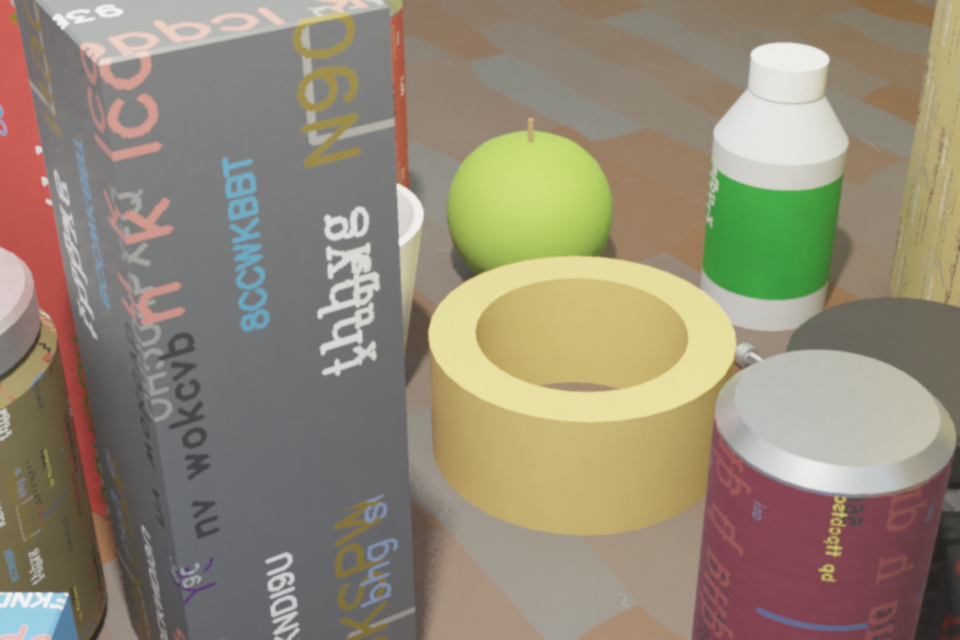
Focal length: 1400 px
Which one is farther, camera-wise: the bottle near (775, 193) or the spot at (913, 586)?
Answer: bottle near (775, 193)
What's the depth to the spot at (94, 354)? Measure in inches. Leave out the unit.
Answer: 14.6
Less than 40 inches between the lens and the spot at (418, 539)?
Answer: Yep.
The spot at (770, 363) — depth? Measure in inches. Leave out the unit.
Answer: 12.9
camera to the spot at (738, 104) distance pls
Measure in inches. Leave out the unit.
Answer: 22.2
Could you check if the spot at (459, 497) is closer to the camera than 40 inches?
Answer: Yep.
Depth estimate for the spot at (483, 135), please. Measure in inches. Leave out the unit.
Answer: 29.8
Not the pixel distance, the real one: how far is the spot at (483, 135) from the bottle near (775, 193)? Measure in inches. Leave out the unit.
Answer: 9.4
